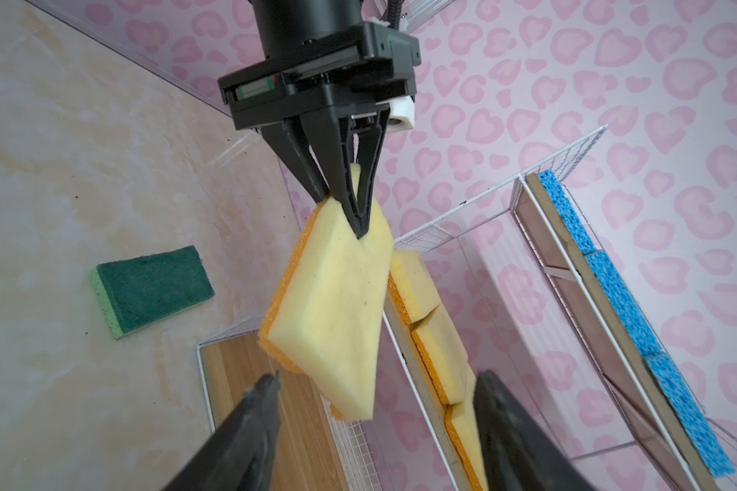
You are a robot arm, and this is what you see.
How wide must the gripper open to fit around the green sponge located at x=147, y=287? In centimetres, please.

Somewhere near 6.8 centimetres.

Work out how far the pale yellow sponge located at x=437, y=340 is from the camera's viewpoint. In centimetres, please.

Looks like 30.9 centimetres.

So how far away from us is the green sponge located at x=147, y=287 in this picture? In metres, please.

About 0.345 metres.

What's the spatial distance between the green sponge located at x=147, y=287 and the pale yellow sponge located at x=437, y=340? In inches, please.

About 12.3 inches.

